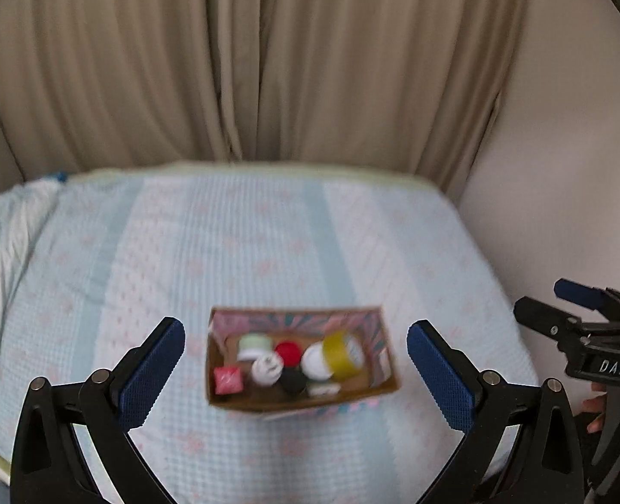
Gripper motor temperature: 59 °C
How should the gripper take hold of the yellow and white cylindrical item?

Grip gently around its sides.

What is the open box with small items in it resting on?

The open box is resting on a light blue and white patterned cover.

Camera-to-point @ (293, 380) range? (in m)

0.453 metres.

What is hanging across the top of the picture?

It is a long brownish-grey curtain.

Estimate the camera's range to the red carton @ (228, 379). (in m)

0.365 metres.

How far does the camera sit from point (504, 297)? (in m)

0.744 metres.

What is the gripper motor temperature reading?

59 °C

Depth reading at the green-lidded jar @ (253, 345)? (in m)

0.465 metres.

